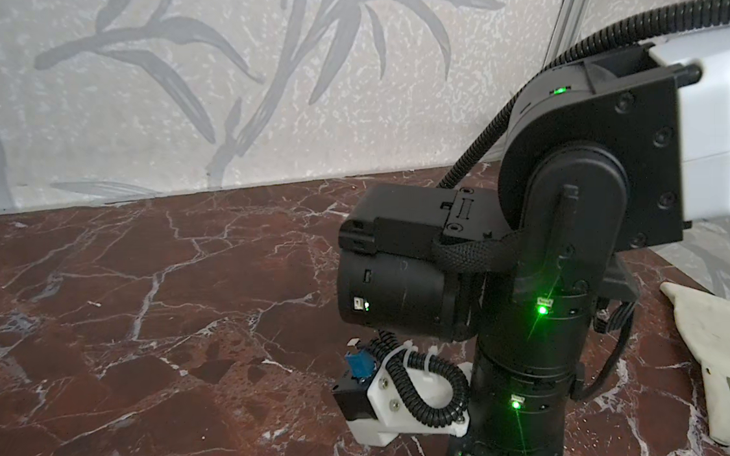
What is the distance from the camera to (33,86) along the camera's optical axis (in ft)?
1.738

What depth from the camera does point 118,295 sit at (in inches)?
17.75

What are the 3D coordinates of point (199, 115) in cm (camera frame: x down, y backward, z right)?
(-12.7, -60.9, -19.3)

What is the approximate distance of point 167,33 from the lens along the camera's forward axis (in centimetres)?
55.5

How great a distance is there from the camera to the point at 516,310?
0.186m

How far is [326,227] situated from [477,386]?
1.233 feet

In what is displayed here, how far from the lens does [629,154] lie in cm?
13.4

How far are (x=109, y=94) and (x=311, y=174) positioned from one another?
0.255 m

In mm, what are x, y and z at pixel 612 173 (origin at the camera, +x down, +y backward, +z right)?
(-17, -129, 80)

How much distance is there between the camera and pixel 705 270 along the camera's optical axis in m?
0.620

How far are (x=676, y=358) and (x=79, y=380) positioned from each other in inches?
22.84

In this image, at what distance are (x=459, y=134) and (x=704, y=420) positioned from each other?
0.589 metres

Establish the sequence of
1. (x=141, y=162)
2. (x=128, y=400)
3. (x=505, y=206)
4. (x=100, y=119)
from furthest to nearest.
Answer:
(x=141, y=162)
(x=100, y=119)
(x=128, y=400)
(x=505, y=206)

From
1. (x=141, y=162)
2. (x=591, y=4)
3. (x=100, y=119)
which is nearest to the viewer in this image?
(x=100, y=119)

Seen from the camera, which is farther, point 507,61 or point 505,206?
point 507,61

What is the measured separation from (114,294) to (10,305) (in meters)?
0.070

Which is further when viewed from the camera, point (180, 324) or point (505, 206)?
point (180, 324)

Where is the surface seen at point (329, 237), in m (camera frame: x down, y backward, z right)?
(0.013, -0.558, -0.036)

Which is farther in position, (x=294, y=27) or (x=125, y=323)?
(x=294, y=27)

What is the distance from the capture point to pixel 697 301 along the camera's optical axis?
514mm

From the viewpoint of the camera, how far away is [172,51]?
1.852 ft

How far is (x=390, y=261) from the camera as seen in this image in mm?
207

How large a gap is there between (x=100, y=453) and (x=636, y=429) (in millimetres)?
435
